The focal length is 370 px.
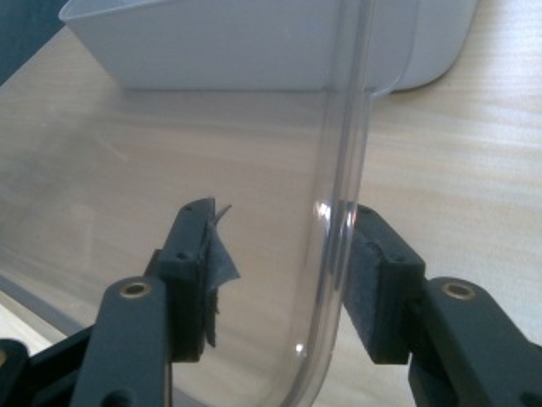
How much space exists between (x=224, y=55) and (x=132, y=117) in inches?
4.09

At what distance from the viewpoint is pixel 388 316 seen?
0.08m

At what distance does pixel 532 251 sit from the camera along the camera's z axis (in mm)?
157

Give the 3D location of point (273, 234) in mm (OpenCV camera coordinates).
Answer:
(1, 17, 196)

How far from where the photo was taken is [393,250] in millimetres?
78

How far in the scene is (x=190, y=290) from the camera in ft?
0.24

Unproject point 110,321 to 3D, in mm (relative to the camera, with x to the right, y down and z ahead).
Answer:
(-26, 19, 59)

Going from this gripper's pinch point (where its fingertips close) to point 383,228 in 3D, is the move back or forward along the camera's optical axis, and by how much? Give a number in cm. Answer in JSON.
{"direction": "back", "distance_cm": 2.3}

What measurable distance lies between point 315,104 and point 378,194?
0.07 meters

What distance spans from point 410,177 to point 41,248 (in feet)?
0.82

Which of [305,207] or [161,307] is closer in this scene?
[161,307]

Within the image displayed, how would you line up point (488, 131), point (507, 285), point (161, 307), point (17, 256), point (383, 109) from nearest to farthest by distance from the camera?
point (161, 307)
point (507, 285)
point (488, 131)
point (383, 109)
point (17, 256)

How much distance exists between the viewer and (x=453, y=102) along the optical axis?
0.21 m

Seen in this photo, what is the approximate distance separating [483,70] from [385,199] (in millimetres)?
100

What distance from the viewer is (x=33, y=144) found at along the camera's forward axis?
0.34 metres

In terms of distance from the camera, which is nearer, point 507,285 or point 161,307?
point 161,307

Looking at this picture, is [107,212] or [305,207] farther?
[107,212]

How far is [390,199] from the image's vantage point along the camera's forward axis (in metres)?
0.19

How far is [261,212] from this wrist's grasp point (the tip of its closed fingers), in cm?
9.3

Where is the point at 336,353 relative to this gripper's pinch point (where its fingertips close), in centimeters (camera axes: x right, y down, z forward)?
(2.8, 5.6, 4.4)

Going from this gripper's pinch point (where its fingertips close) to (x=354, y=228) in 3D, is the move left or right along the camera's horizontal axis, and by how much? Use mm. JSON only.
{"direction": "right", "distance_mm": 21}

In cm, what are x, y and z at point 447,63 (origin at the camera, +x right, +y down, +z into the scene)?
(9.7, -7.7, 21.0)

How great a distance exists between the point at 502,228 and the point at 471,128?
59 mm

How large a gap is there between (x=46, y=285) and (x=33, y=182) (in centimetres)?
11.9

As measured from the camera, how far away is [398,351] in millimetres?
77

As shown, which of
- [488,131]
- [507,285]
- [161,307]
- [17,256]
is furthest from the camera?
[17,256]

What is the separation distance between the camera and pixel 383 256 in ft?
0.25
